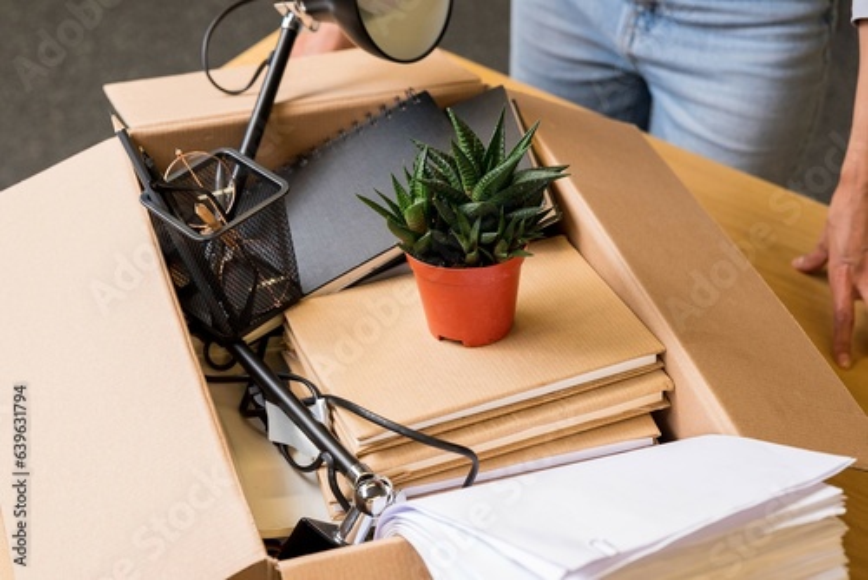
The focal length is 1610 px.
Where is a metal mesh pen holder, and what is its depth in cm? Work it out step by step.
Location: (230, 250)
Edges: (209, 155), (247, 334)
Size in the image = sqrt((247 - 209)^2 + (334 - 155)^2) = 183 px
True size: about 10.2 cm
Depth = focal length * true size / size in the image = 1610 * 10.2 / 183 = 89.7 cm
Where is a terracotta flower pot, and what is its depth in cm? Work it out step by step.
Location: (469, 299)
Edges: (419, 294), (514, 304)
Size in the image = sqrt((514 - 419)^2 + (304 - 294)^2) = 96 px
True size: about 5.1 cm
Depth = focal length * true size / size in the image = 1610 * 5.1 / 96 = 85.5 cm
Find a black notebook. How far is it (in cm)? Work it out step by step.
Location: (365, 171)
Edges: (295, 259), (502, 87)
Size in the image = sqrt((502 - 295)^2 + (259 - 87)^2) = 269 px
True size: about 16.1 cm
Depth = focal length * true size / size in the image = 1610 * 16.1 / 269 = 96.4 cm
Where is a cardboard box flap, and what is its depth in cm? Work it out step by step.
Location: (295, 105)
Edges: (122, 118), (480, 80)
Size in the image = sqrt((480 - 122)^2 + (118 - 80)^2) = 360 px
True size: about 22.6 cm
Depth = focal length * true size / size in the image = 1610 * 22.6 / 360 = 101.1 cm
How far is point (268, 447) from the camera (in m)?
0.875
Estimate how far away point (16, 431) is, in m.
0.803
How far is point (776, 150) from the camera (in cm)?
122.5
